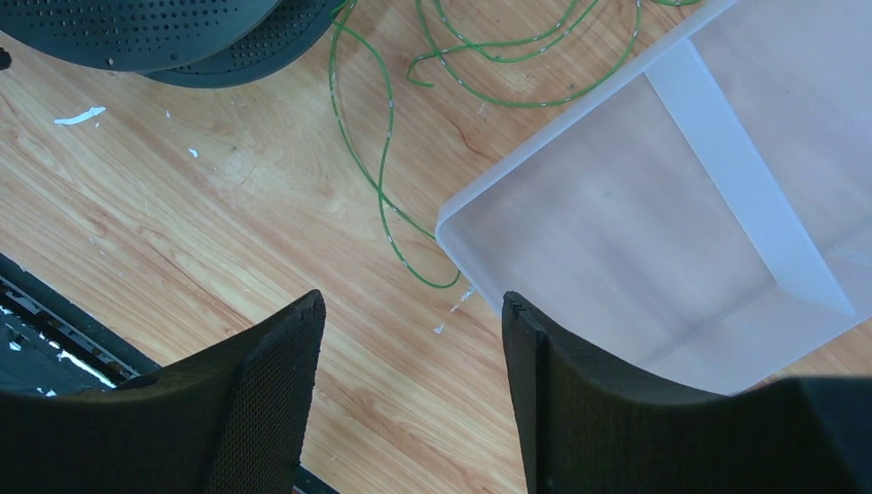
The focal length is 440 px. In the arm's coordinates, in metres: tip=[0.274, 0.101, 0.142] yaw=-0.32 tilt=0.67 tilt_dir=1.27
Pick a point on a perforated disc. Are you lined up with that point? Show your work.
Perforated disc: pixel (135, 35)
Where the gripper would land, going straight down: (426, 235)
Gap right in the image ≈ -0.126 m
Gap up in the image ≈ 0.100 m
Image right, in the arm's axes = (cos(yaw), sin(yaw)) = (cos(-0.32), sin(-0.32)) = (0.949, -0.315)
Image up, in the arm's axes = (-sin(yaw), cos(yaw)) = (0.315, 0.949)
Move = gap right × image right + gap up × image up = -0.126 × (0.949, -0.315) + 0.100 × (0.315, 0.949) = (-0.088, 0.135) m
Goal = tip + move = (0.274, 0.101) + (-0.088, 0.135) = (0.186, 0.236) m
Length of the move = √((-0.088)² + 0.135²) = 0.161 m
Lined up (within 0.02 m)? 0.161 ≥ 0.02, so no
